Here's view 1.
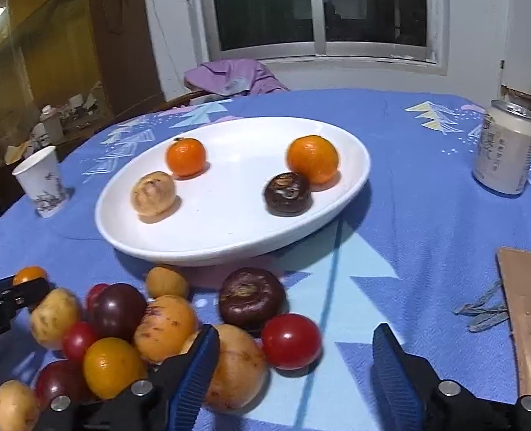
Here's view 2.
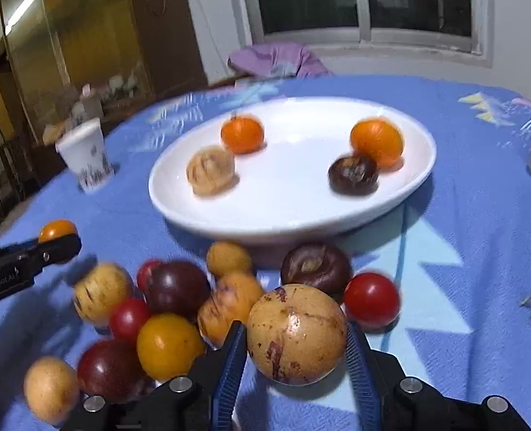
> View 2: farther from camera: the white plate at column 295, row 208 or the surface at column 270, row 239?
the white plate at column 295, row 208
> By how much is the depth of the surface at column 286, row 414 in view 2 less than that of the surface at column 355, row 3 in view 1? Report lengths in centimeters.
98.6 centimetres
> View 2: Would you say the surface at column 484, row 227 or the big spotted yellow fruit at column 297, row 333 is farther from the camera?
the surface at column 484, row 227
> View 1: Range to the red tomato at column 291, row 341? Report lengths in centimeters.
13.1 centimetres
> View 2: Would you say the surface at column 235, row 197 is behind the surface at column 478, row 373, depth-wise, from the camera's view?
yep
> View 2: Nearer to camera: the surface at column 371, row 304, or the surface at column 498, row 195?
the surface at column 371, row 304
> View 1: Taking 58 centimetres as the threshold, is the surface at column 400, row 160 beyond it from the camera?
nope
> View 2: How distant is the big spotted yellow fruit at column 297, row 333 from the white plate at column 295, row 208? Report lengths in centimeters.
13.2 centimetres
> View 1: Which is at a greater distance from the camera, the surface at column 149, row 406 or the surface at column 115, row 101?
the surface at column 115, row 101
